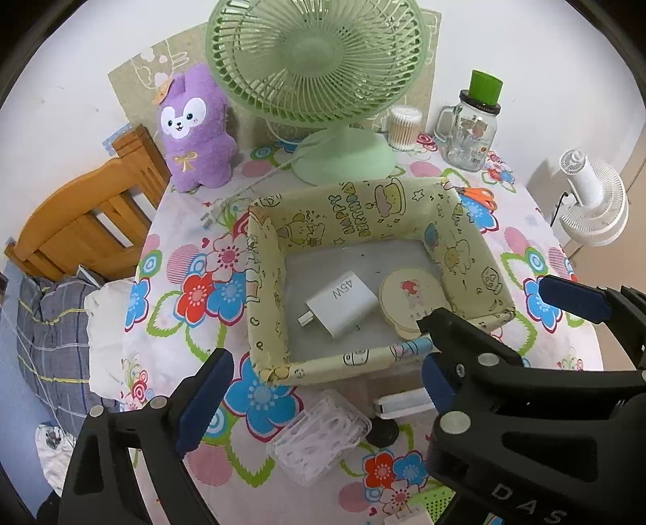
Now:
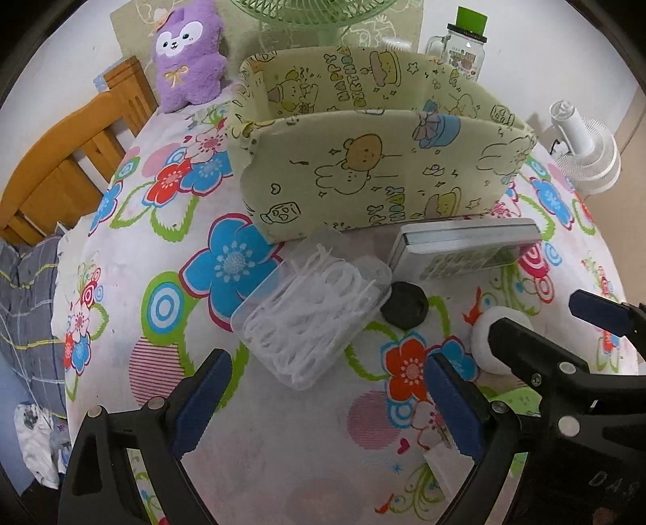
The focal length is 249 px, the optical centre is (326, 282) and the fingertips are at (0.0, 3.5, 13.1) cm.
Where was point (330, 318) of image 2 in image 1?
[329, 448]
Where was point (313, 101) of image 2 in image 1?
[320, 237]
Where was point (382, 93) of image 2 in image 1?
[386, 222]
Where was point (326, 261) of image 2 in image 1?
[328, 414]
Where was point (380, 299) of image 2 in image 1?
[365, 433]
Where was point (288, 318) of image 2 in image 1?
[301, 446]
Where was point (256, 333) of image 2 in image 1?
[282, 452]
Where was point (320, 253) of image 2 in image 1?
[324, 406]
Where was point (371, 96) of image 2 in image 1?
[375, 226]
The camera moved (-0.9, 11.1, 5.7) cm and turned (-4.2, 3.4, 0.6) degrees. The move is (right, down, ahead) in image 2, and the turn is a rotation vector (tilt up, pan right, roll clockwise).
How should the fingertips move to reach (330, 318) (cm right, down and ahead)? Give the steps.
In image 1: (329, 448)
Lens distortion: too large to triangulate
Depth ≈ 13.5 cm
Right of the camera = (x − centre x) × depth / focal length = (330 − 326) × 13.5 / 249 = 0.2 cm
Down from the camera = (y − centre y) × depth / focal length = (318 − 282) × 13.5 / 249 = 2.0 cm
From the fingertips = (right, down, depth) − fingertips = (0.2, 2.0, 13.5) − (0.0, 3.5, 13.1) = (0.2, -1.5, 0.4) cm
Between the fingers? maybe
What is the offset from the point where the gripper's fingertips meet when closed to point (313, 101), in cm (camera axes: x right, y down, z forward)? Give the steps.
In image 1: (320, 237)
Lens distortion: too large to triangulate
Depth ≈ 19.8 cm
Right of the camera ≈ -1.3 cm
Down from the camera ≈ -17.8 cm
From the fingertips = (right, down, depth) − fingertips = (-1.3, -17.8, 19.8) − (0.0, 3.5, 13.1) = (-1.3, -21.3, 6.7) cm
Between the fingers? no
